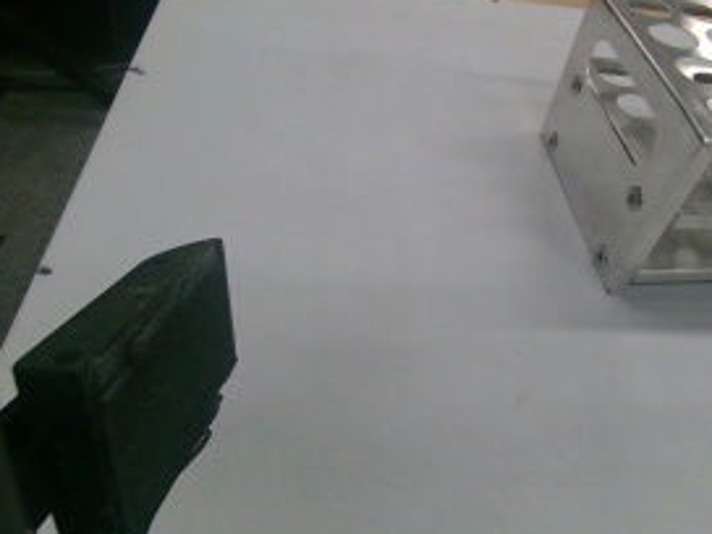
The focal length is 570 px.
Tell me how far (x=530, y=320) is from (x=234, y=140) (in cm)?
14.7

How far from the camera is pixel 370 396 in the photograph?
0.571 ft

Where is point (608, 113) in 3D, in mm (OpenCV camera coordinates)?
(98, -59, 209)

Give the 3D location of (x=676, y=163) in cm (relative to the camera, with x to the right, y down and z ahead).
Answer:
(10.0, -3.2, 16.6)

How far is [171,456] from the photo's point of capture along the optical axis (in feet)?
0.254

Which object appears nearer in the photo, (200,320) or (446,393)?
(200,320)

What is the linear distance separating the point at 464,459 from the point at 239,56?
0.230 meters

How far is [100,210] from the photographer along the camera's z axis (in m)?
0.220

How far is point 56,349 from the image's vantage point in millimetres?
66

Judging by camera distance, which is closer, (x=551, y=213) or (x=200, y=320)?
(x=200, y=320)

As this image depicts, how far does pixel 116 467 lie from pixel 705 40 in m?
0.227

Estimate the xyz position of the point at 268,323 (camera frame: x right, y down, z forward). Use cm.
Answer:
(-2.8, 1.8, 19.0)

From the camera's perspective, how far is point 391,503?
6.03 inches

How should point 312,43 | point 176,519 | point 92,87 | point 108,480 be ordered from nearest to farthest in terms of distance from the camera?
point 108,480 < point 176,519 < point 312,43 < point 92,87

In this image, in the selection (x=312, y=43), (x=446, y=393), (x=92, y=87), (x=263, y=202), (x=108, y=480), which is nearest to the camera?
(x=108, y=480)

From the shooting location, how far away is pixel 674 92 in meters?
0.168

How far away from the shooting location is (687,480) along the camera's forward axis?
161 mm

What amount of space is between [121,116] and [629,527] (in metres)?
0.250

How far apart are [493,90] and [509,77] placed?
2.0cm

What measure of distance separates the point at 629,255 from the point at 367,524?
0.127m

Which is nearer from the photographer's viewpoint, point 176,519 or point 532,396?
point 176,519

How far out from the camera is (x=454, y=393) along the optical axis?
0.176m

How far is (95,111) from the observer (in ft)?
4.559
